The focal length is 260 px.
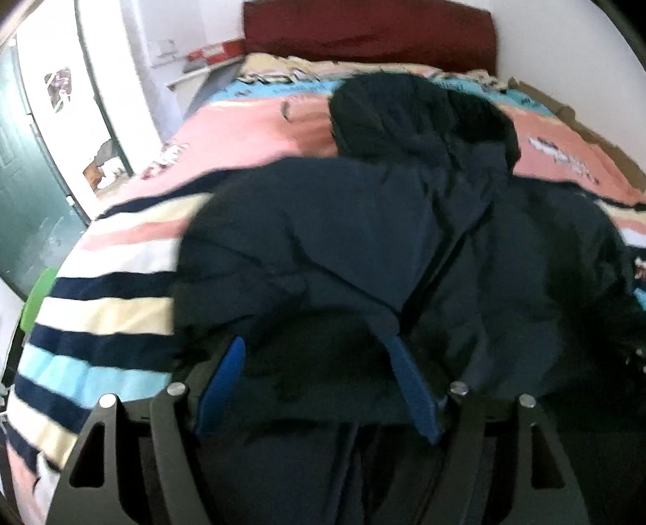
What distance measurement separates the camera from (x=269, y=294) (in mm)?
146

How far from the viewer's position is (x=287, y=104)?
606 mm

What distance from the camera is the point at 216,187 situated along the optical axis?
12.70 inches

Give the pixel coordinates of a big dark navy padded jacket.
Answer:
(342,247)

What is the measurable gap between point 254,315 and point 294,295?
26 millimetres

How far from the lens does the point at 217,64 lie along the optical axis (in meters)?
0.890

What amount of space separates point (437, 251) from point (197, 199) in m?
0.306

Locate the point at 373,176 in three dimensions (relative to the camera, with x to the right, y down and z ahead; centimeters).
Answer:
(3.5, -5.9, 16.7)

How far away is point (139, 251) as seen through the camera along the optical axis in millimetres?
266

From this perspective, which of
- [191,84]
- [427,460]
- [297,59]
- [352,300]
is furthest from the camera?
[297,59]

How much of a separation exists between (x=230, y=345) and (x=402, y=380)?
0.071 metres

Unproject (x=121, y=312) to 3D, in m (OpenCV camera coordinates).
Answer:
(-0.215, 0.052, 0.207)

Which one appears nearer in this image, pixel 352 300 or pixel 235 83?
pixel 352 300

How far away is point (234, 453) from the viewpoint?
0.101m

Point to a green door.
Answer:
(17, 189)

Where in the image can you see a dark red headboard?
[367, 31]

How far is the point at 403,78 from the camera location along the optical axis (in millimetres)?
347

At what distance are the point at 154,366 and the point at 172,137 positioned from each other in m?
0.656

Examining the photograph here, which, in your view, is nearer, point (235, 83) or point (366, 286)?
point (366, 286)

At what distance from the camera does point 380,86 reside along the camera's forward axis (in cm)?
33.0
